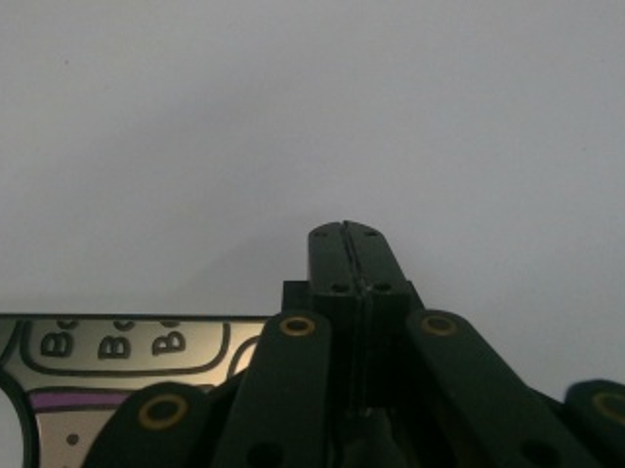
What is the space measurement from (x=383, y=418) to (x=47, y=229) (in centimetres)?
11.6

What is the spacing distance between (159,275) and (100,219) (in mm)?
29

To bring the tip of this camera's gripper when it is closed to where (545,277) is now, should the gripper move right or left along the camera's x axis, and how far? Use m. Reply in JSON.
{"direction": "right", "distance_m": 0.060}

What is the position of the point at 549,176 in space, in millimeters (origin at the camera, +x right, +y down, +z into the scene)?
(73, -18, 134)

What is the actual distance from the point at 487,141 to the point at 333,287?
9.0cm

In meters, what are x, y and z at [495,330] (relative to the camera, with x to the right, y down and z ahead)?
(0.049, 0.026, 0.116)

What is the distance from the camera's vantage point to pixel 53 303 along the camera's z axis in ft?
0.401

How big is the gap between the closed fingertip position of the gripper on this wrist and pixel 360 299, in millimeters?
38

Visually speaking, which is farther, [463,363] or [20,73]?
[20,73]

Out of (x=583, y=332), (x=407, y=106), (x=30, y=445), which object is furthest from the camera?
(x=407, y=106)

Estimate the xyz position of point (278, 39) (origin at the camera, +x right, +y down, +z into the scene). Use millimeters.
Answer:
(-13, -74, 160)

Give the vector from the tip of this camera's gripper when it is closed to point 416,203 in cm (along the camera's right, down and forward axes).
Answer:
(2.6, -1.7, 1.8)

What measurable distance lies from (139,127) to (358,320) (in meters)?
0.111

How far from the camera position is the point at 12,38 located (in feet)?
0.544

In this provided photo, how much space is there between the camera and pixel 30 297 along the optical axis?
0.123 metres

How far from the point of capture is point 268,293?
12.2 cm

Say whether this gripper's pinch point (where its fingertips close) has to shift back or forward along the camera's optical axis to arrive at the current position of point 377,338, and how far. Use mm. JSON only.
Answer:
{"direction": "back", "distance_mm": 36}

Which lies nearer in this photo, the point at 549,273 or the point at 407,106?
the point at 549,273

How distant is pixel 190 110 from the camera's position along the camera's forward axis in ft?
0.486

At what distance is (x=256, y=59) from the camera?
0.513 feet

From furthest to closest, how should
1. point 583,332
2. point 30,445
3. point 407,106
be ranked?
point 407,106 → point 583,332 → point 30,445

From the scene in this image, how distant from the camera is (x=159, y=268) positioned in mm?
126

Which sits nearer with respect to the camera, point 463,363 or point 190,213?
point 463,363

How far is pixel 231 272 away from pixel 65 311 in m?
0.050

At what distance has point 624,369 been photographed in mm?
111

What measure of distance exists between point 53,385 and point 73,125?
98mm

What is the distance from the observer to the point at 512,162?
136 millimetres
